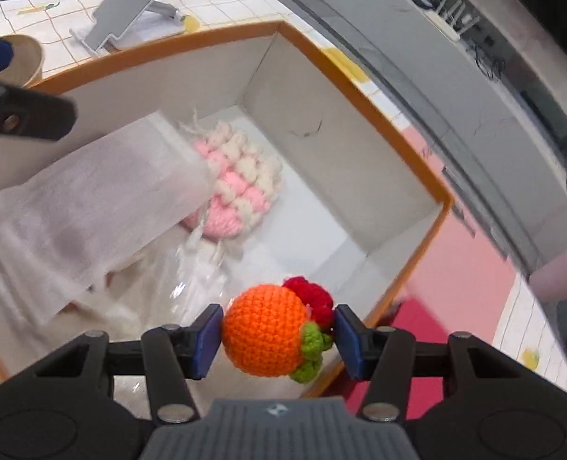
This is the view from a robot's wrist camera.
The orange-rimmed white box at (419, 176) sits 0.261 m from the camera.
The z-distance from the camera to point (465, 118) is 1.392 m.
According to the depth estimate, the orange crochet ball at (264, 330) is 0.113 m from the camera.
